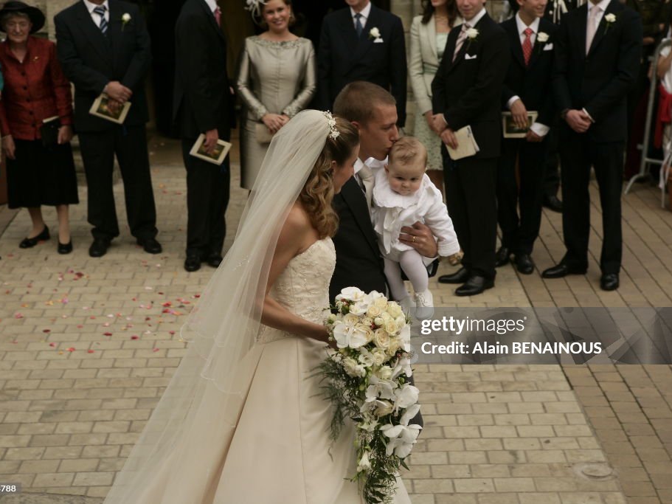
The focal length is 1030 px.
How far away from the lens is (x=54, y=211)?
35.0 ft

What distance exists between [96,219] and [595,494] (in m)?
5.45

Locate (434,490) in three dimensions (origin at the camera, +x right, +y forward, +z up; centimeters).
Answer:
(53, 552, -128)

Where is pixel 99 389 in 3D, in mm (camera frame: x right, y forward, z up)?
(-1553, 6723, -900)

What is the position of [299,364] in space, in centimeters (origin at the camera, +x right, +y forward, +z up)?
(-15, 432, -47)

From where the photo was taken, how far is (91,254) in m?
9.25

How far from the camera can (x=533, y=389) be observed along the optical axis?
6.73 m

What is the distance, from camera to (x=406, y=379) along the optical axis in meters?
4.40

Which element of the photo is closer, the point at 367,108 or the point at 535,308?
the point at 367,108

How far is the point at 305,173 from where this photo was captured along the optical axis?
13.6ft

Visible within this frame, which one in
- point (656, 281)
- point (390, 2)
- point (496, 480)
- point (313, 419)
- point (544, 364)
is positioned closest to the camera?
point (313, 419)

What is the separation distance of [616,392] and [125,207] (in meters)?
5.87

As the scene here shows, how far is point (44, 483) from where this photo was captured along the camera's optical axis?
18.2 ft

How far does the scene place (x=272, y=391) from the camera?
4.28m

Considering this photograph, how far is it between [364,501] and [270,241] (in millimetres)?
1178

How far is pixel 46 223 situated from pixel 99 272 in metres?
1.68

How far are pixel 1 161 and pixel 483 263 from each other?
4972mm

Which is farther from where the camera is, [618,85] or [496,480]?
[618,85]

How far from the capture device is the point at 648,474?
222 inches

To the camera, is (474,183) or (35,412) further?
(474,183)

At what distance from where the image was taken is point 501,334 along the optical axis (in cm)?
780

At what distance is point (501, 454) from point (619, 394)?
3.92 feet

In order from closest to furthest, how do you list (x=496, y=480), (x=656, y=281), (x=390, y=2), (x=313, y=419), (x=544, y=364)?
(x=313, y=419), (x=496, y=480), (x=544, y=364), (x=656, y=281), (x=390, y=2)
